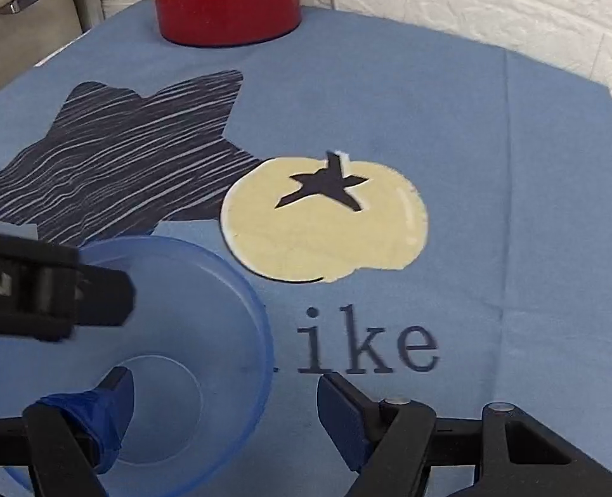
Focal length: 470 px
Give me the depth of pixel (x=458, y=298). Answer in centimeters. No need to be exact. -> 21 centimeters.
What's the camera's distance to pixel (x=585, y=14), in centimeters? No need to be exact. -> 35 centimeters.
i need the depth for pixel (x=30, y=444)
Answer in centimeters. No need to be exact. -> 7 centimeters.
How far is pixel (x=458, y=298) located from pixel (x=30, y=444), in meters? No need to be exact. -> 0.19 meters.
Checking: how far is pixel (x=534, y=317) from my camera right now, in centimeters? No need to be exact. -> 21 centimeters.
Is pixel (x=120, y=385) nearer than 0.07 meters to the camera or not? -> No.
